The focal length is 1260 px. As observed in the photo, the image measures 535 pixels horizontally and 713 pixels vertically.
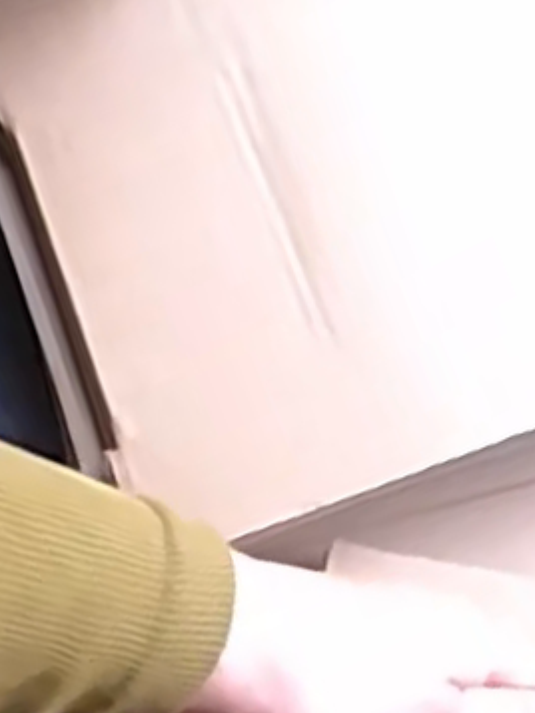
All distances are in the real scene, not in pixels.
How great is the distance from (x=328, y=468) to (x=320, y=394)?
37mm

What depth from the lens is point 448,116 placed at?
630mm

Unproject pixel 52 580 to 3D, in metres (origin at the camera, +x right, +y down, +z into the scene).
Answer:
(-0.051, 0.053, 0.299)

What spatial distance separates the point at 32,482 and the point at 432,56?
0.40 metres

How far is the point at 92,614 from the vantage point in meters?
0.30

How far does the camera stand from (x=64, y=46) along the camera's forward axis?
630mm

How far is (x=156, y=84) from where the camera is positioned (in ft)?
2.06

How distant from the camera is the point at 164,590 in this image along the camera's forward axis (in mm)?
313

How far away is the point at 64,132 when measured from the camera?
620mm

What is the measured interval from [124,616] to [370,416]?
0.29m

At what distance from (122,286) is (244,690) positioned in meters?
0.30

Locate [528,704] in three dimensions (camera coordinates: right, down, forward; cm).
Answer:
(7.5, 10.1, 35.9)

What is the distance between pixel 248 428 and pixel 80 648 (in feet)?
0.92

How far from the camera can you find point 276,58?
640 millimetres

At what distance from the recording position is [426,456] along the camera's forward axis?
1.893 feet

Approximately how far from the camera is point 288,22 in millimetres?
640

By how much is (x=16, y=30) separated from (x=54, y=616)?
405mm

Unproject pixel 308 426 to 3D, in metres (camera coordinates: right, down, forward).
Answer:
(0.019, 0.033, 0.583)
